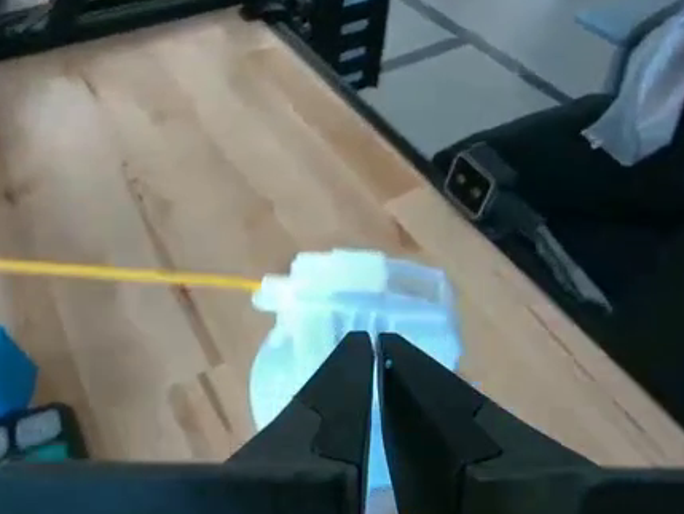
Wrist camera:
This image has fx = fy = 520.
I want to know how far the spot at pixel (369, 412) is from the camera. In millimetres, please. 71
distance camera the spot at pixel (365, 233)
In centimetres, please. 42.3
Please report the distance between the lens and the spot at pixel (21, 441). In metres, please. 0.279
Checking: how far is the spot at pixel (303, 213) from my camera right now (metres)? 0.433
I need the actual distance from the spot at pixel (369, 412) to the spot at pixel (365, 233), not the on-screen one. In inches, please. 13.9
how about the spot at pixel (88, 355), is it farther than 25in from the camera No.
